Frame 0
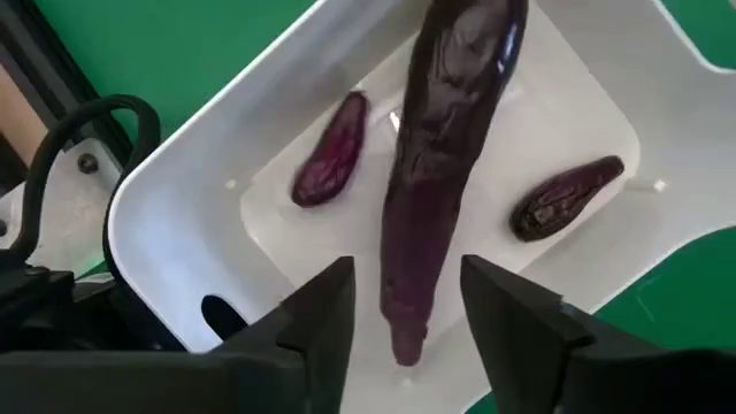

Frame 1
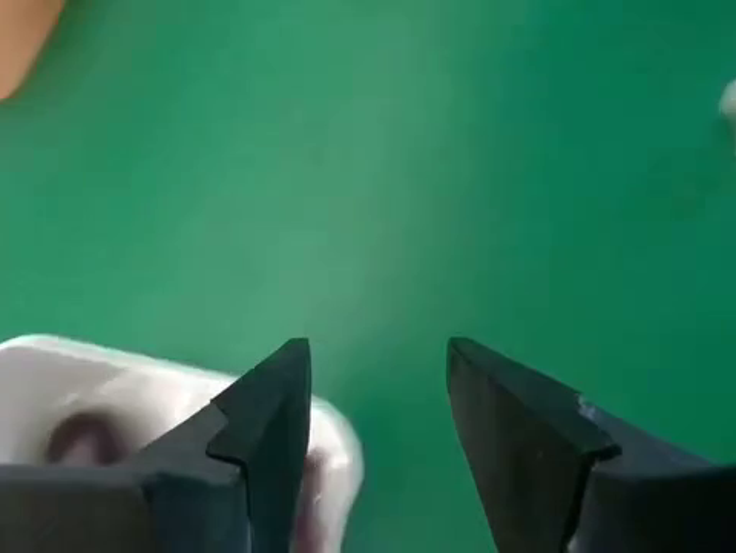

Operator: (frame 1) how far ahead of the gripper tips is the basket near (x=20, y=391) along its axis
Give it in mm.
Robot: About 64 millimeters.
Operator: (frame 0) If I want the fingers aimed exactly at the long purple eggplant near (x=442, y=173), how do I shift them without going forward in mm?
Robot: Right 18 millimeters / up 19 millimeters.
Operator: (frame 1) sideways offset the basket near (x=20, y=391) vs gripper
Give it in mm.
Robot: Left 128 millimeters.
